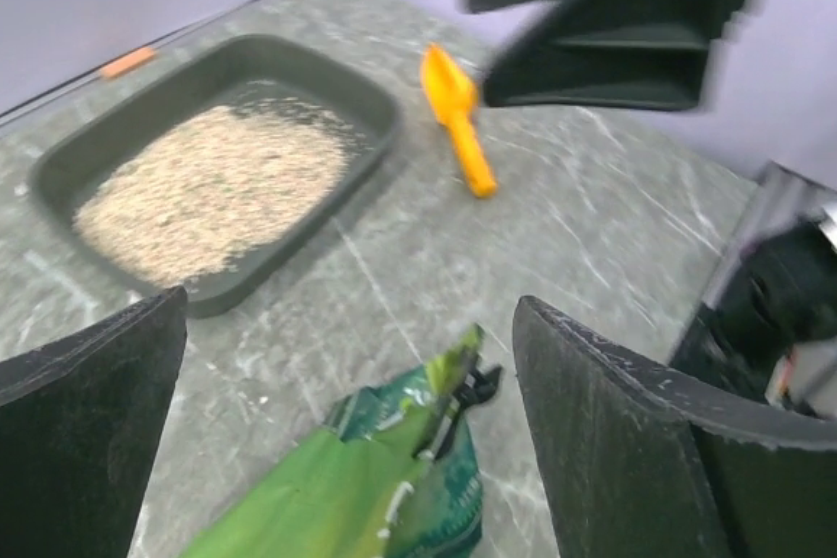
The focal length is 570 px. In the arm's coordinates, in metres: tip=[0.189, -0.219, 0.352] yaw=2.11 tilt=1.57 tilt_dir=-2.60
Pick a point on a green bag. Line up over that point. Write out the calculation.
Green bag: at (375, 500)
Spot straight below the gripper: (329, 500)
Error right in the picture ~ 0.022 m
Error up in the picture ~ -0.004 m
Picture right, in the arm's axes = (cos(yaw), sin(yaw)) = (cos(2.11), sin(2.11)) = (-0.513, 0.858)
Picture up, in the arm's axes = (-sin(yaw), cos(yaw)) = (-0.858, -0.513)
Move = error right * picture right + error up * picture up = 0.022 * (-0.513, 0.858) + (-0.004) * (-0.858, -0.513) = (-0.008, 0.021) m
Target = tip + move = (0.189, -0.219) + (-0.008, 0.021) = (0.181, -0.198) m
Distance to move = sqrt((-0.008)**2 + 0.021**2) = 0.022 m
Lined up before the move (within 0.02 m)? 0.022 >= 0.02, so no
